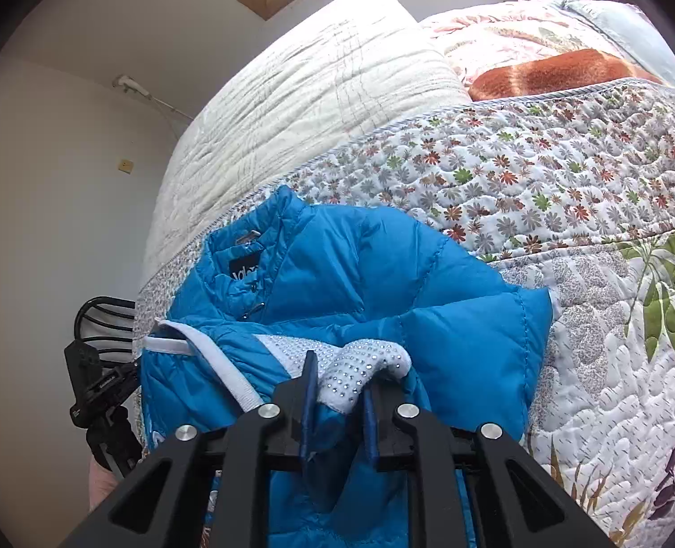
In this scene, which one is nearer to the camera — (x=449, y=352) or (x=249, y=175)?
(x=449, y=352)

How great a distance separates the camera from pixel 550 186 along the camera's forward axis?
143mm

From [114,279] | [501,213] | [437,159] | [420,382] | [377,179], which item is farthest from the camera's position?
[114,279]

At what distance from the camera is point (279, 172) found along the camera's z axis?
0.328 meters

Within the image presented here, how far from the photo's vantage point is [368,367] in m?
0.095

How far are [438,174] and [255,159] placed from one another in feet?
0.982

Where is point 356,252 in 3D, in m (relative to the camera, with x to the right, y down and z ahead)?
(0.014, -0.016, 0.197)

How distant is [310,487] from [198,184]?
1.979ft

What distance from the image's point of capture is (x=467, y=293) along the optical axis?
143mm

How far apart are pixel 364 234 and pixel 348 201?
0.201 feet

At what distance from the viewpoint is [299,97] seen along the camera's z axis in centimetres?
36.7

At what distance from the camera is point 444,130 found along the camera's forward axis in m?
0.197

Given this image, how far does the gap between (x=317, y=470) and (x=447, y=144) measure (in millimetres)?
234

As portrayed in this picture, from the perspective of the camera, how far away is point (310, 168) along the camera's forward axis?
287 millimetres

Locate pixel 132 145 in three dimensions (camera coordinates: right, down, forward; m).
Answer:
(-1.243, -0.805, 1.191)

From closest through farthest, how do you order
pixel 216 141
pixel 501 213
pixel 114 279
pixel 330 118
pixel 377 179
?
pixel 501 213 → pixel 377 179 → pixel 330 118 → pixel 216 141 → pixel 114 279

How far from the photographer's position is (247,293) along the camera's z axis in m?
0.276

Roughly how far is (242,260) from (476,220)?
242 mm

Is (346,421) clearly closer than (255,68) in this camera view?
Yes

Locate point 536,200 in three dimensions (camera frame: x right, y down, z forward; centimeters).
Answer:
(13.4, -5.2, 14.5)

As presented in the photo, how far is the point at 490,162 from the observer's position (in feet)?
0.555

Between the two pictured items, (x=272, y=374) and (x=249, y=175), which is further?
(x=249, y=175)
